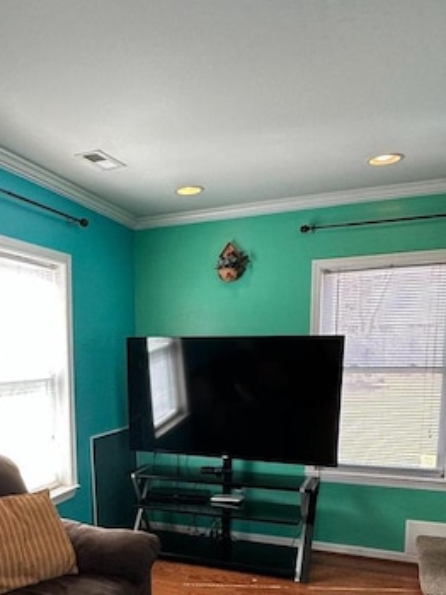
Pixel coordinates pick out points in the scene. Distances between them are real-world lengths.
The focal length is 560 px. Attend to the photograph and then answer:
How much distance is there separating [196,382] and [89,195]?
1.44 meters

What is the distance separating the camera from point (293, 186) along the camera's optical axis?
13.5ft

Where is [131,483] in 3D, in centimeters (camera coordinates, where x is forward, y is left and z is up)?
(410, 69, -142)

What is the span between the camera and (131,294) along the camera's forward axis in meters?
4.58

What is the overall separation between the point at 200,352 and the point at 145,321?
0.83m

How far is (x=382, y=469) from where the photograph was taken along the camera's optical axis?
406 centimetres

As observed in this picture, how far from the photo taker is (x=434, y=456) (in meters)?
4.00

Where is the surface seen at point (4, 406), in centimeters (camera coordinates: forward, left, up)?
(296, 123, -60)

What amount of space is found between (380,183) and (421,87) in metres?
1.39

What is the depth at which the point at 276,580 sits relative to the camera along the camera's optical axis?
347cm

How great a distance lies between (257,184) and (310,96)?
1.25 meters

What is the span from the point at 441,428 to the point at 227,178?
2.13 metres

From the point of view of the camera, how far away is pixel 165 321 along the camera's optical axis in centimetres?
452

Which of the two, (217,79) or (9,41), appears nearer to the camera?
(9,41)

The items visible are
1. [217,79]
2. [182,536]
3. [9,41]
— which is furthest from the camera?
[182,536]

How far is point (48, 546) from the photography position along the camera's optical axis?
2126 mm

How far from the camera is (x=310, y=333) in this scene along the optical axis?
14.0 feet

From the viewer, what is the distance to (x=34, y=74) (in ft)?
7.57

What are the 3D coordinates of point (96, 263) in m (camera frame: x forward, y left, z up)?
(4.03, 0.90, 0.21)

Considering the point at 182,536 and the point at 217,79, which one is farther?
the point at 182,536

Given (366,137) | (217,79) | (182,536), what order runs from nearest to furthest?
(217,79)
(366,137)
(182,536)

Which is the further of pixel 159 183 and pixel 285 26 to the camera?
pixel 159 183

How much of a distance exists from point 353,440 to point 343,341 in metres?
0.87
